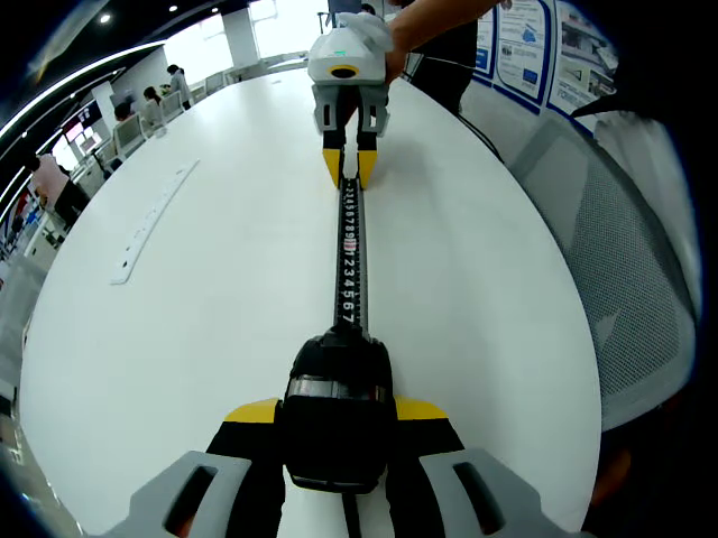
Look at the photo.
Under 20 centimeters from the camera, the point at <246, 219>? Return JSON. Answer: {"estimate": false}
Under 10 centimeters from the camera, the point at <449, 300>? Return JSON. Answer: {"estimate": false}
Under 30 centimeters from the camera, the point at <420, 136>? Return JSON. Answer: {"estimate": false}
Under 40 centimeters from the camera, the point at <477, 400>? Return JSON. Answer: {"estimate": true}
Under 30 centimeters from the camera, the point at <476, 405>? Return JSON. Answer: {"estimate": true}
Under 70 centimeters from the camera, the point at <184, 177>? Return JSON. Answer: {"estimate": true}
